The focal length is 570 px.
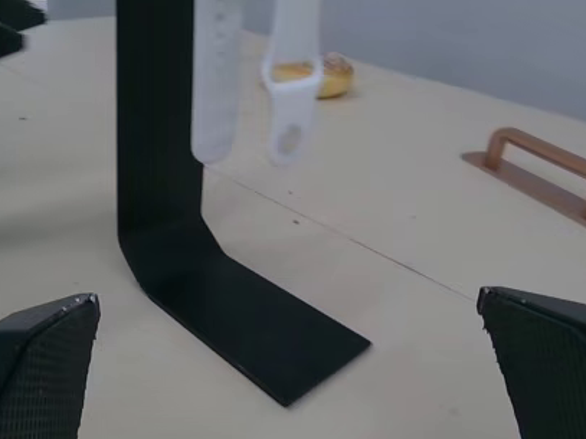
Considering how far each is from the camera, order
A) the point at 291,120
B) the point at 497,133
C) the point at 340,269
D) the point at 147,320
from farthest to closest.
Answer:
1. the point at 497,133
2. the point at 340,269
3. the point at 147,320
4. the point at 291,120

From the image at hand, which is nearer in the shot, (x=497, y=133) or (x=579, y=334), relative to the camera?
(x=579, y=334)

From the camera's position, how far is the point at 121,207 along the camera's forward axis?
0.872ft

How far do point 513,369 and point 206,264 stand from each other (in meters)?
0.206

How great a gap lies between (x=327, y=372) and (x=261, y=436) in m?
0.044

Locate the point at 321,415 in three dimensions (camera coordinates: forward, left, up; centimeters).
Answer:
(21.0, -1.0, -7.3)

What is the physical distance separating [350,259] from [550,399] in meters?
0.230

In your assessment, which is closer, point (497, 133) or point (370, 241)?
point (370, 241)

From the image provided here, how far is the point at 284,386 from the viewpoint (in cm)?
21.9

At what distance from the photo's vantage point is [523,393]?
0.092m

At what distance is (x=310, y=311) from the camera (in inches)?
10.39

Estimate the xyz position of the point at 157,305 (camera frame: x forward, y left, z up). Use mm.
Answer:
(256, 63, -40)

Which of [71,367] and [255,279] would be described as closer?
[71,367]

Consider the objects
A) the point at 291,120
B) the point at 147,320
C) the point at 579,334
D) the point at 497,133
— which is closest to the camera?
the point at 579,334

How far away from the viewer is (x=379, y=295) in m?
0.286

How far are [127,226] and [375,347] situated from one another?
13.0 centimetres

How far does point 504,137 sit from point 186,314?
1.013 ft

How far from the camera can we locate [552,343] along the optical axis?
0.084 m

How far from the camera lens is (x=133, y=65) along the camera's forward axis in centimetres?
22.9

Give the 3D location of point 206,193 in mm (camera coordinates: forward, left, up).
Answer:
(365, 56, 17)

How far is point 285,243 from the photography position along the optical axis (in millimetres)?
320

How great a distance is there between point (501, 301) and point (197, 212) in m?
0.219

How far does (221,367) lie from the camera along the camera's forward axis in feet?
0.741
